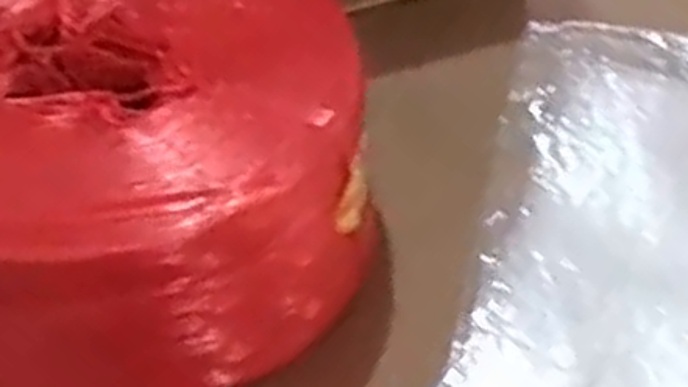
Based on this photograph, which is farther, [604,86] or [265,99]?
[604,86]

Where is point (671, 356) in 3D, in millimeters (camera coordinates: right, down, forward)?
(150, 75, 513)

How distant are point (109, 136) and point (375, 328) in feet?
0.556

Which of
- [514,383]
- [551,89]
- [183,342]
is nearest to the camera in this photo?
[514,383]

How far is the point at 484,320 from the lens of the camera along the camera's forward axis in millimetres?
531

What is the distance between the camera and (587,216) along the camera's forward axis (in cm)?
57.0

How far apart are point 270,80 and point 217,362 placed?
147 mm

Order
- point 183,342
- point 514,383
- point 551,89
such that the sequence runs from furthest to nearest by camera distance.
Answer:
point 551,89 → point 183,342 → point 514,383

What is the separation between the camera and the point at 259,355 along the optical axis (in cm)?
59.3

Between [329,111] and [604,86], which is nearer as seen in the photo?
[329,111]

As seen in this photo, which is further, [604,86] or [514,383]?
[604,86]

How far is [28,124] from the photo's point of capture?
1.938 feet

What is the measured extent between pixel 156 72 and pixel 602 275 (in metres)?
0.258

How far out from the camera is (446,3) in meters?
0.865

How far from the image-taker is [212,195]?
518 mm

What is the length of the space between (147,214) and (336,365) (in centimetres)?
14.6

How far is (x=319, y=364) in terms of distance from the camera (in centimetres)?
60.2

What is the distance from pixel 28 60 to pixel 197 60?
0.093 meters

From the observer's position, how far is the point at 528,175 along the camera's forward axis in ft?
1.911

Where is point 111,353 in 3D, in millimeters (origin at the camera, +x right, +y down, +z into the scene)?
(-116, 80, 575)

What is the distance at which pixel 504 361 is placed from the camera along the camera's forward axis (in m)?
0.519

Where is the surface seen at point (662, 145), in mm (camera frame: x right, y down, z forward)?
(170, -25, 598)

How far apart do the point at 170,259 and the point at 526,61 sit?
0.827 ft
